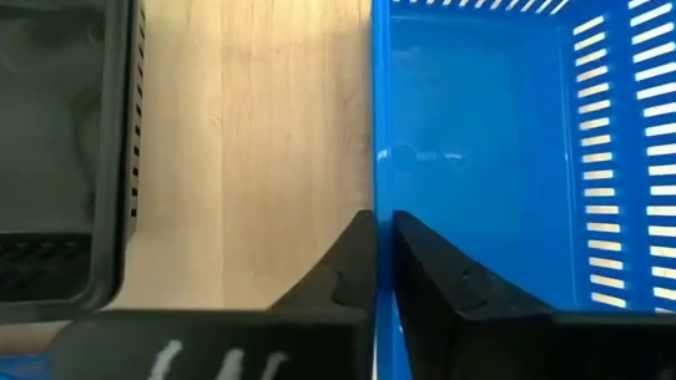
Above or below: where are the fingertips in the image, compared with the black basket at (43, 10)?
below

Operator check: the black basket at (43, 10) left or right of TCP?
left

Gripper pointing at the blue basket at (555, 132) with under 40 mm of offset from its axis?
nope

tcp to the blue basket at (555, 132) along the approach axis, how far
roughly 61 mm

